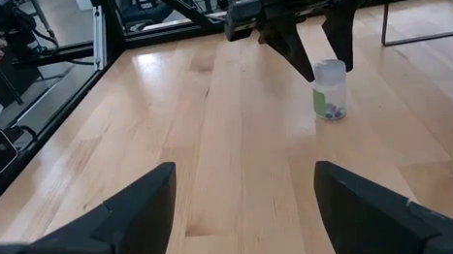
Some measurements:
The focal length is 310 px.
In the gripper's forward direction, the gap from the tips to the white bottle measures 0.231 metres.
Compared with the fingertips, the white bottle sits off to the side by 0.103 metres to the right.
